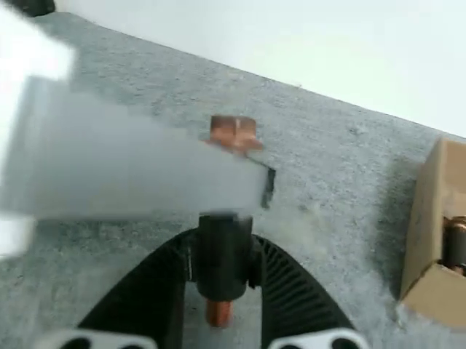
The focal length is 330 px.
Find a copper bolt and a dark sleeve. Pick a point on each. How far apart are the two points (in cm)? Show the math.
Copper bolt: at (233, 131), depth ≈ 9.6 cm
Dark sleeve: at (222, 240), depth ≈ 11.0 cm
Gap across the image ≈ 3.5 cm
Depth gap = 11.0 - 9.6 = 1.4 cm
Straight-line distance = √(gap across the image² + depth gap²) = √(3.5² + 1.4²) = 3.8 cm
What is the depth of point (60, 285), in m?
0.21
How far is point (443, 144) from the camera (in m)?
0.29
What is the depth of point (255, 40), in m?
0.47
